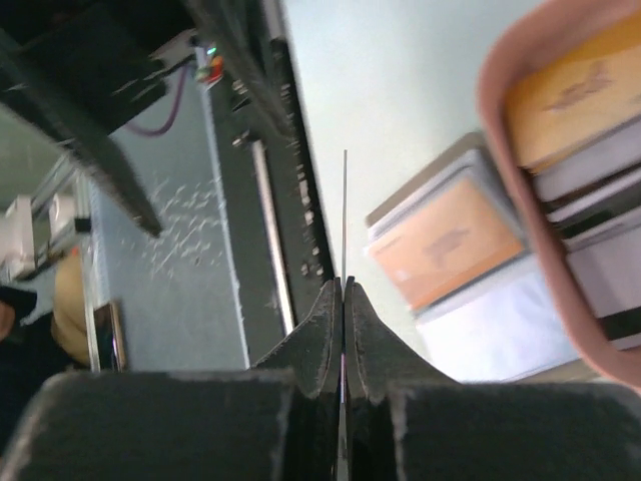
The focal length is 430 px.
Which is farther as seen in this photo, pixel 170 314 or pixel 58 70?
pixel 170 314

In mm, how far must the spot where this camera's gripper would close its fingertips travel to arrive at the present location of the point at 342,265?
206

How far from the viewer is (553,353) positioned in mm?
233

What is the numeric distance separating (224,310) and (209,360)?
0.221 ft

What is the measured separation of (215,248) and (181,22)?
0.290 m

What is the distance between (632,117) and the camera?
185 mm

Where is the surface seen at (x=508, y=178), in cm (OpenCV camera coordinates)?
(9.6, -3.2, 21.5)

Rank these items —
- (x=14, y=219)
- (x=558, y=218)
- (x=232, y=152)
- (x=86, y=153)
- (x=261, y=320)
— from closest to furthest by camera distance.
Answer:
(x=86, y=153) < (x=558, y=218) < (x=261, y=320) < (x=232, y=152) < (x=14, y=219)

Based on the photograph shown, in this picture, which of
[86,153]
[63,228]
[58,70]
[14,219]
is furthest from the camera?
[14,219]

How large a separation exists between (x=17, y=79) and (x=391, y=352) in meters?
0.162

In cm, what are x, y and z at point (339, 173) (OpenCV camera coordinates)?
(1.6, -5.5, 35.6)

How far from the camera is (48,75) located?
19.0 cm

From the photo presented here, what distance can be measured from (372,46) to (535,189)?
0.587 feet

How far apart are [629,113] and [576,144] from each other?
0.025 m

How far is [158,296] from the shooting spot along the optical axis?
0.574m

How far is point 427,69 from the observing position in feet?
0.972

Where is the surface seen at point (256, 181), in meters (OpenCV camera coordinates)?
(-0.061, -0.057, 0.427)

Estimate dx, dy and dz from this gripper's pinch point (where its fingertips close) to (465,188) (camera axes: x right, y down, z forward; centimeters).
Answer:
(7.9, -4.8, 10.6)

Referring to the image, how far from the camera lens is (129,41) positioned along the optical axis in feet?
0.648

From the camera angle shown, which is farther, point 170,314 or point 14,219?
point 14,219

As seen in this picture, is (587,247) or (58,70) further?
(587,247)

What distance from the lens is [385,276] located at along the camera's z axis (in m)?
0.325

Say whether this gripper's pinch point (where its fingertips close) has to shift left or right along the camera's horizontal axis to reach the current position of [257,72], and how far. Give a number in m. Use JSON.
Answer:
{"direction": "left", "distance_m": 0.032}

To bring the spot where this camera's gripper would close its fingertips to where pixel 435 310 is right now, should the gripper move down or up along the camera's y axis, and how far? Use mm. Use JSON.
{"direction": "down", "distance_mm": 29}

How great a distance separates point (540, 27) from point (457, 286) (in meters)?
0.151

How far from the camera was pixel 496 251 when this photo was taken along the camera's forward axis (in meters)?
0.248

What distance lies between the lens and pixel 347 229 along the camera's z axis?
0.350 metres
